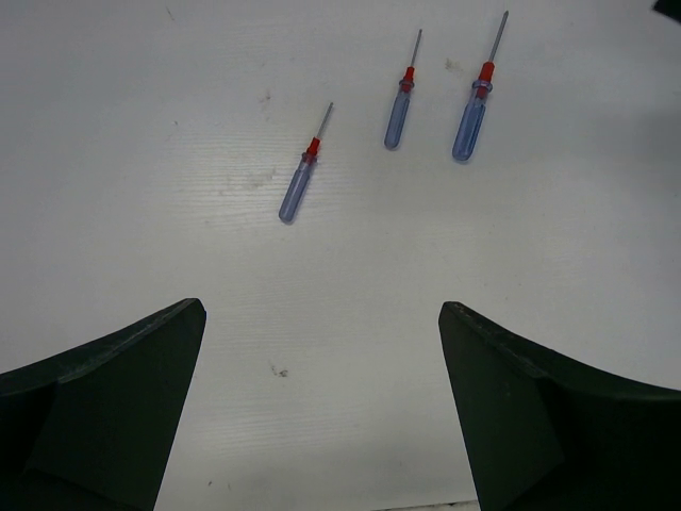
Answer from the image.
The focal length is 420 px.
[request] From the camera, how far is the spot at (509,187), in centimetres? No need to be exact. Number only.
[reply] 42
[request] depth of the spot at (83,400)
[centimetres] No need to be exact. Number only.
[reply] 8
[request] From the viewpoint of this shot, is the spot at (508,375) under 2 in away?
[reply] Nope
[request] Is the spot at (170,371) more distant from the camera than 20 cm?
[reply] Nope
